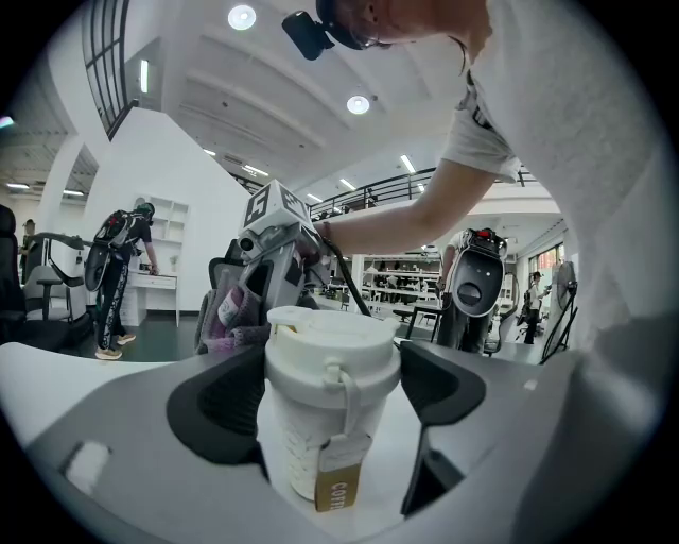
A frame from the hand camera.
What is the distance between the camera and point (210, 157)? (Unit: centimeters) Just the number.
219
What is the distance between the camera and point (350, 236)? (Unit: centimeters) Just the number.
32
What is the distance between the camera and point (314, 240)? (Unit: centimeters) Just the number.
22
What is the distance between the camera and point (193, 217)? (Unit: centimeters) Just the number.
211
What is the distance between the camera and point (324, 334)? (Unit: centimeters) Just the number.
9
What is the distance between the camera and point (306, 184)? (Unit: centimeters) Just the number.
688
